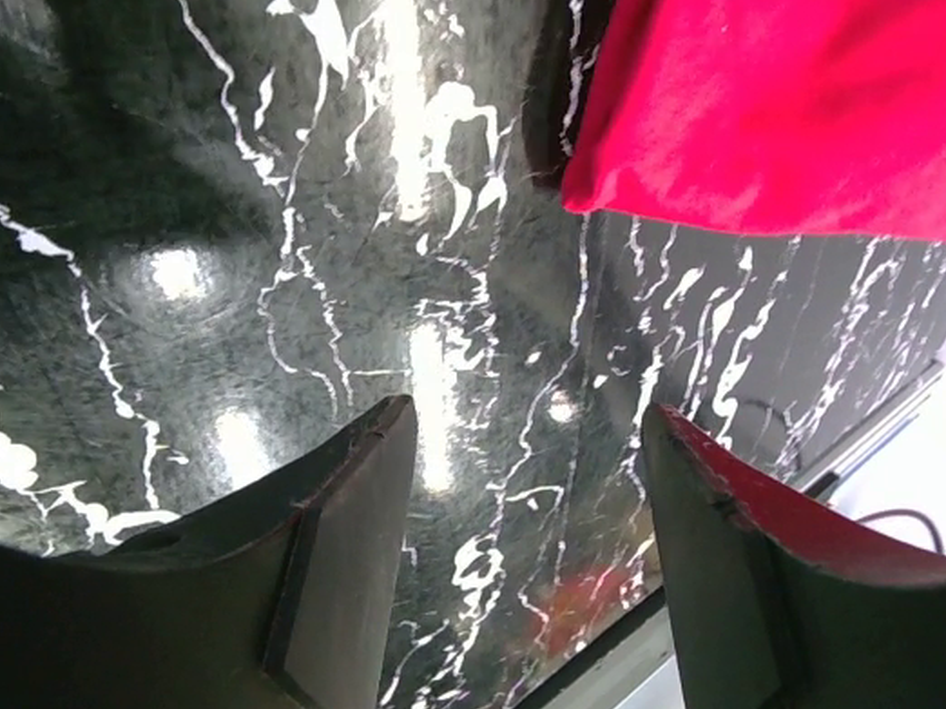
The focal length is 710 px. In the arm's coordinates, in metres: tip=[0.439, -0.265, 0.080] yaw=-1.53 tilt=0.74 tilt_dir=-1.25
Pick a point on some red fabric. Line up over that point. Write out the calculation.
Red fabric: pixel (839, 55)
Going straight down, the gripper lands at: (373, 281)
Offset right in the picture ≈ 0.129 m
Offset up in the picture ≈ 0.045 m
Picture right, in the arm's axes = (cos(yaw), sin(yaw)) = (cos(-1.53), sin(-1.53)) = (0.041, -0.999)
Picture up, in the arm's axes = (-sin(yaw), cos(yaw)) = (0.999, 0.041)
Move = offset right × picture right + offset up × picture up = 0.129 × (0.041, -0.999) + 0.045 × (0.999, 0.041) = (0.050, -0.127) m
New position = tip + move = (0.439, -0.265) + (0.050, -0.127) = (0.489, -0.392) m
Length of the move = √(0.050² + (-0.127)²) = 0.136 m
Lined up before the move (within 0.02 m)? 0.136 ≥ 0.02, so no
